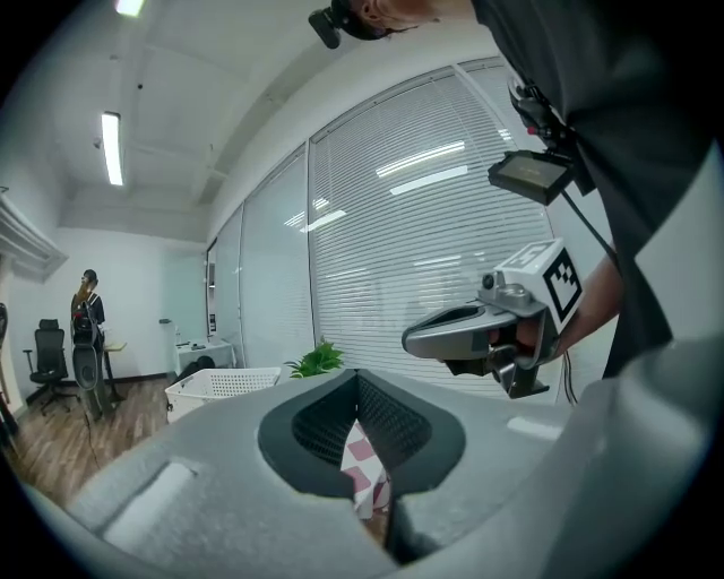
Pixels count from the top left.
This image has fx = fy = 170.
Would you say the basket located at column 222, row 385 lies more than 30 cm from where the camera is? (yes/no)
yes
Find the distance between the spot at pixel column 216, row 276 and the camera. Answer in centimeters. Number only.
213.9
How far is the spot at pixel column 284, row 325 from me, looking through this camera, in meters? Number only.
1.093
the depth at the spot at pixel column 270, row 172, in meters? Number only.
1.324
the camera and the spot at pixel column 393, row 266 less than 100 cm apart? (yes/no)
yes
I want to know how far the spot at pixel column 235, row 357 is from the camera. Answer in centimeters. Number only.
164.0
